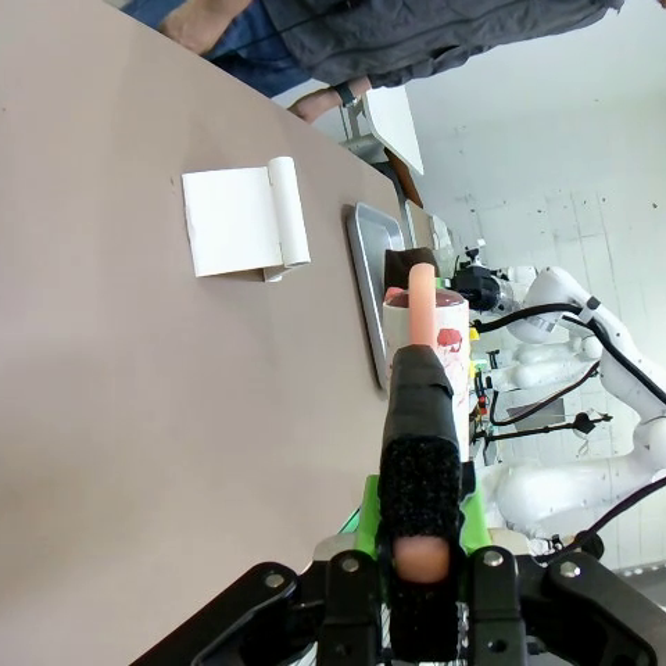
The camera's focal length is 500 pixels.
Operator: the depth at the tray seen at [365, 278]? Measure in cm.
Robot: Approx. 84.6 cm.
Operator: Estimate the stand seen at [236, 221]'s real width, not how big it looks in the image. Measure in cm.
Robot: Approx. 11.1 cm.
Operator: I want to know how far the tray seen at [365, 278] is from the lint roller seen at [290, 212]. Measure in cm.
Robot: Approx. 38.2 cm.
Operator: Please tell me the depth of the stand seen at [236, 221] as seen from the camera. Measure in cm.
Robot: Approx. 46.1 cm.
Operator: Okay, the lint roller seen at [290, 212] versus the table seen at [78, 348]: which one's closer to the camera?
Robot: The table.
